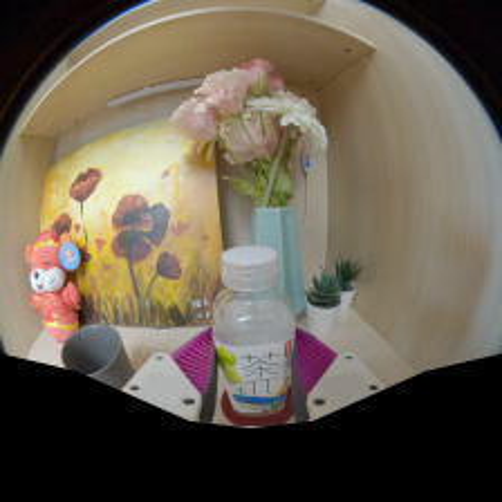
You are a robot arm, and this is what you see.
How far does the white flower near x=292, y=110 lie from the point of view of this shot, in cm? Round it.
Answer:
17 cm
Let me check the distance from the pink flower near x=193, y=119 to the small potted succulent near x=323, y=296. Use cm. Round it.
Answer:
32 cm
